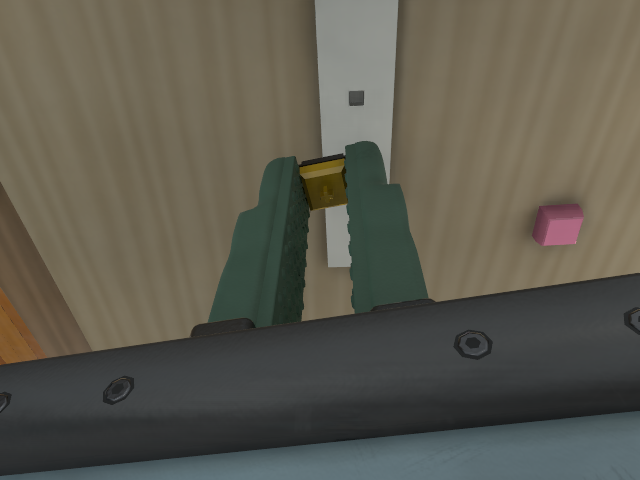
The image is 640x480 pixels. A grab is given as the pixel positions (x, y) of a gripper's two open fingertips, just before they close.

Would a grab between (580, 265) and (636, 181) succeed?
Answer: No

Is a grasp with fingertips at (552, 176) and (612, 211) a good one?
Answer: No

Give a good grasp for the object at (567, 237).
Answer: [[513, 223], [597, 220]]

